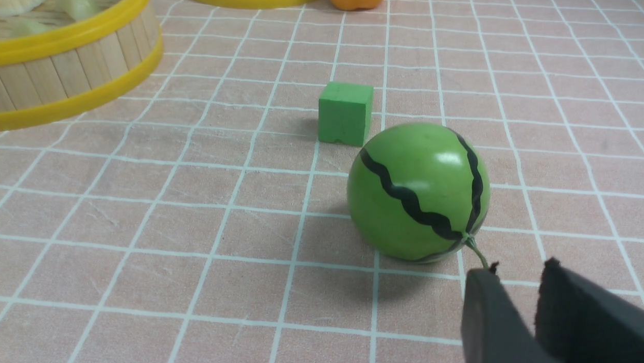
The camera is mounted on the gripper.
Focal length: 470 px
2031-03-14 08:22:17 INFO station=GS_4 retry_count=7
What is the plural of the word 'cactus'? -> Cacti or cactuses
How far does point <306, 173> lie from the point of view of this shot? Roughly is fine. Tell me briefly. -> The camera is separated from point <306, 173> by 33 cm.
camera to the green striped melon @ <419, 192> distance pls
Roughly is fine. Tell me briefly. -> Relative to the camera, the green striped melon @ <419, 192> sits at a depth of 22 cm.
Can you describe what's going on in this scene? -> A round green toy with dark wavy stripes sits near a small green block on a surface with a pale grid pattern. Part of a yellow-rimmed round container shows at the upper left, and an orange object peeks in at the top. Dark gripper tips reach in from the lower right.
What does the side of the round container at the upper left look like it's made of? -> It looks like light wood or bamboo, with yellow rims.
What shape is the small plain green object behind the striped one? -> A cube-like block
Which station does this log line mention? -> The log line mentions station GS_4.
